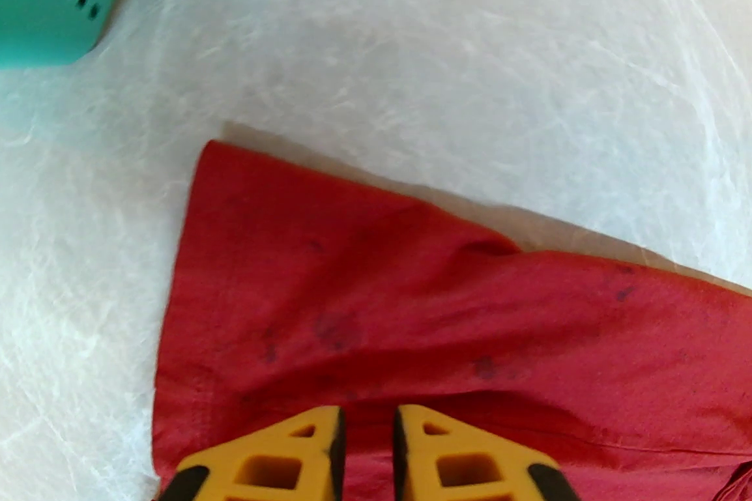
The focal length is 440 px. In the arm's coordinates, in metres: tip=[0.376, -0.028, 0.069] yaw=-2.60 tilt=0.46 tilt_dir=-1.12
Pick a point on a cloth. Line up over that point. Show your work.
Cloth: pixel (318, 290)
Spot straight below the gripper: (326, 327)
Error right in the picture ≈ -0.003 m
Error up in the picture ≈ 0.013 m
Picture right, in the arm's axes = (cos(yaw), sin(yaw)) = (cos(-2.60), sin(-2.60)) = (-0.857, -0.516)
Picture up, in the arm's axes = (-sin(yaw), cos(yaw)) = (0.516, -0.857)
Move = error right · picture right + error up · picture up = -0.003 · (-0.857, -0.516) + 0.013 · (0.516, -0.857) = (0.009, -0.010) m
Target = tip + move = (0.376, -0.028) + (0.009, -0.010) = (0.385, -0.038) m
Length of the move = √(0.009² + (-0.010)²) = 0.013 m
Already lined up (within 0.02 m)? 0.013 < 0.02, so yes
